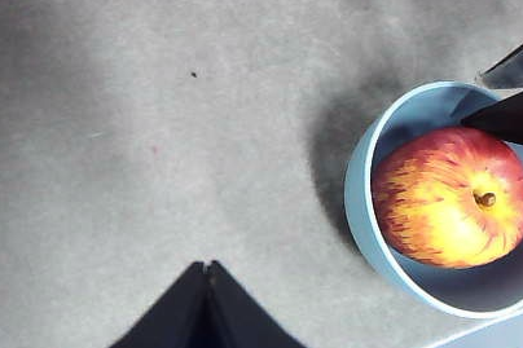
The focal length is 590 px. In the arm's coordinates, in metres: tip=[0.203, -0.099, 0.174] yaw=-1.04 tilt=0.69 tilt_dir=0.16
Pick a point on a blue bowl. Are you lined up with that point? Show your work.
Blue bowl: at (489, 290)
Where the gripper would land if lowered straight down: (108, 306)
Error right in the picture ≈ 0.196 m
Error up in the picture ≈ 0.008 m
Picture right, in the arm's axes = (cos(yaw), sin(yaw)) = (cos(-1.04), sin(-1.04)) = (0.506, -0.862)
Picture up, in the arm's axes = (-sin(yaw), cos(yaw)) = (0.862, 0.506)
Move = error right · picture right + error up · picture up = 0.196 · (0.506, -0.862) + 0.008 · (0.862, 0.506) = (0.106, -0.165) m
Goal = tip + move = (0.203, -0.099) + (0.106, -0.165) = (0.309, -0.264) m
Length of the move = √(0.106² + (-0.165)²) = 0.196 m
Lined up (within 0.02 m)? 0.196 ≥ 0.02, so no
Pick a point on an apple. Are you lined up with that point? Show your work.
Apple: at (452, 189)
Where the gripper would land if lowered straight down: (108, 306)
Error right in the picture ≈ 0.155 m
Error up in the picture ≈ 0.054 m
Picture right, in the arm's axes = (cos(yaw), sin(yaw)) = (cos(-1.04), sin(-1.04)) = (0.506, -0.862)
Picture up, in the arm's axes = (-sin(yaw), cos(yaw)) = (0.862, 0.506)
Move = error right · picture right + error up · picture up = 0.155 · (0.506, -0.862) + 0.054 · (0.862, 0.506) = (0.125, -0.106) m
Goal = tip + move = (0.203, -0.099) + (0.125, -0.106) = (0.328, -0.205) m
Length of the move = √(0.125² + (-0.106)²) = 0.164 m
Lined up (within 0.02 m)? 0.164 ≥ 0.02, so no
